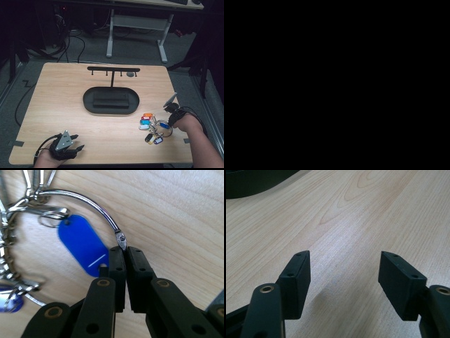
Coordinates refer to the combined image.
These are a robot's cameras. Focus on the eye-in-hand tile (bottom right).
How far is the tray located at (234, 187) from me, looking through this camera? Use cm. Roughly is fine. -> 17 centimeters
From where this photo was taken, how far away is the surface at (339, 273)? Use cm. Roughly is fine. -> 13 centimeters
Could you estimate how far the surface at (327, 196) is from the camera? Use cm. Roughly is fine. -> 18 centimeters
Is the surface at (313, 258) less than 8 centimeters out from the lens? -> no
